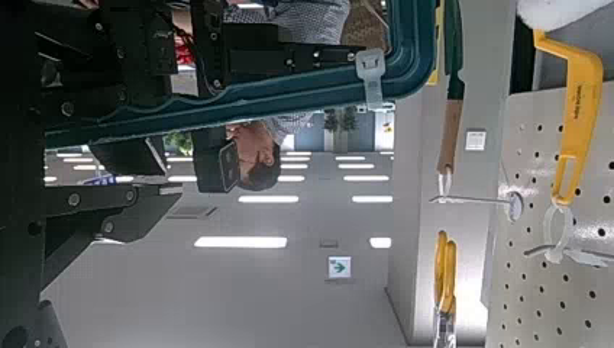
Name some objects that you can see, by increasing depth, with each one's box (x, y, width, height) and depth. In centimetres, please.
yellow plastic tool: [534, 30, 70, 176], 18.8 cm
white cable tie: [543, 199, 30, 65], 20.8 cm
brush with wooden handle: [437, 0, 28, 175], 34.1 cm
white pegboard: [487, 84, 127, 264], 35.4 cm
white cable tie: [439, 165, 13, 38], 38.2 cm
metal pegboard hook: [429, 191, 95, 31], 38.2 cm
yellow plastic tool: [434, 231, 22, 82], 38.5 cm
yellow handled scissors: [433, 231, 23, 117], 39.0 cm
green exit sign: [327, 257, 25, 23], 333.7 cm

